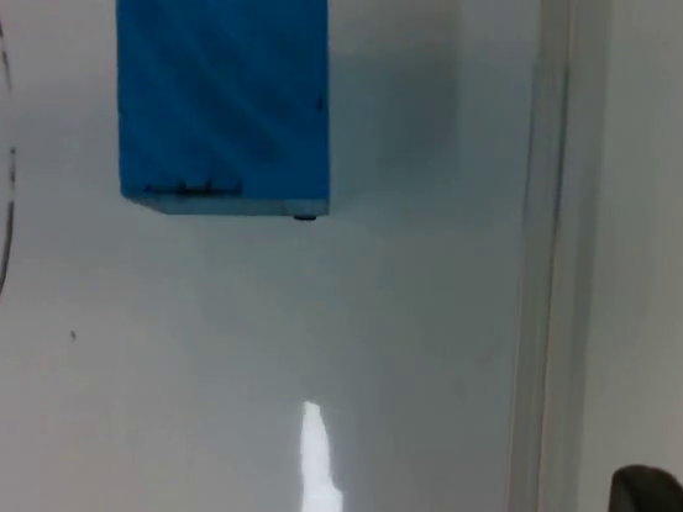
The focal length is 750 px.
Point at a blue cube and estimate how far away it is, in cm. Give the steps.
Pixel: (225, 104)
Endpoints: (119, 109), (327, 109)
Apparent size = 327 - 119 = 208 px
Physical size ≈ 5.0 cm
Depth = focal length × physical size / apparent size = 750 × 5.0 / 208 = 18.0 cm
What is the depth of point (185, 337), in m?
0.24
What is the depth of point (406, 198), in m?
0.24
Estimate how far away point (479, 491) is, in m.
0.24
